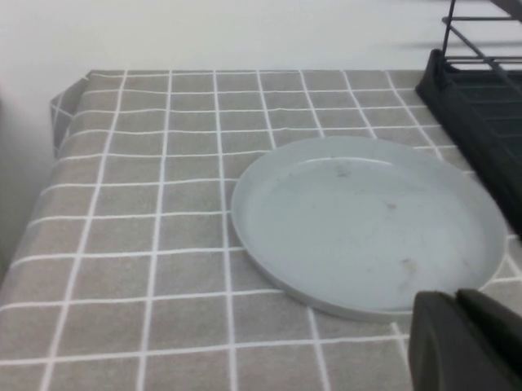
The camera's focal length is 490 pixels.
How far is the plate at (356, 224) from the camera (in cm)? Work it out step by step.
True size ≈ 19.3 cm
Edge pixels: (232, 196), (500, 262)
Apparent size = √((500 - 232)² + (262 - 196)²) = 276 px
Distance = focal length × true size / apparent size = 490 × 19.3 / 276 = 34.3 cm
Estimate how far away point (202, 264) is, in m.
0.34
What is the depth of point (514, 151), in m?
0.44
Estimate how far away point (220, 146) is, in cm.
45.1
